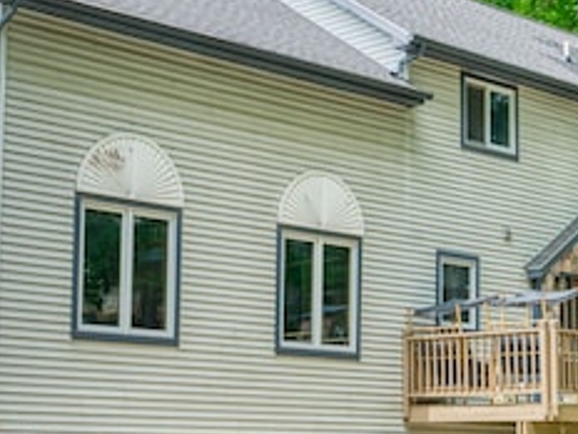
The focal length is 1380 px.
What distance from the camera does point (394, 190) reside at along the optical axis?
18804 mm

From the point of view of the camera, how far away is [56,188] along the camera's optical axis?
1513cm

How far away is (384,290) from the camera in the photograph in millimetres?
18500

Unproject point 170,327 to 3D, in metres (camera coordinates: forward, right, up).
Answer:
(15.88, -1.36, -1.28)

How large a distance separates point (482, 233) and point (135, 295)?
632 cm

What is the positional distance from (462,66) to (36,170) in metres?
7.34

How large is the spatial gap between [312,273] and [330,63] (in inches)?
106

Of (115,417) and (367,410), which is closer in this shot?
(115,417)

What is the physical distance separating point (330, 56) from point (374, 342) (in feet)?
12.6

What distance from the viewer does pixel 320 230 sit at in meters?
17.8

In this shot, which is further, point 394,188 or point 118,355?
point 394,188

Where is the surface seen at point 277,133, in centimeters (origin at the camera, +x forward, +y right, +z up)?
(1746, -14, 105)

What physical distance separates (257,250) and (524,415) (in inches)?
155

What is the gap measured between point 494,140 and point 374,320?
12.4 feet

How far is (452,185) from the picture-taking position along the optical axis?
19.6m

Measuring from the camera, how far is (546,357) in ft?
55.7

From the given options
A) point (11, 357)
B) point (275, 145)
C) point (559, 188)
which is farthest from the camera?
point (559, 188)

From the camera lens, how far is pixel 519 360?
1750 cm

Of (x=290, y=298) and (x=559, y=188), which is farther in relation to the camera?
(x=559, y=188)

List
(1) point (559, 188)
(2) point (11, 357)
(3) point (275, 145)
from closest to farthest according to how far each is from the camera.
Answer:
(2) point (11, 357), (3) point (275, 145), (1) point (559, 188)

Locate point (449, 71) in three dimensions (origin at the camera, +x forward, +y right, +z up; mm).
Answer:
(19792, 2296, 2077)

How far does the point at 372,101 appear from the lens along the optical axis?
61.2 feet

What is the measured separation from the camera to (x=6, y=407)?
1434 cm
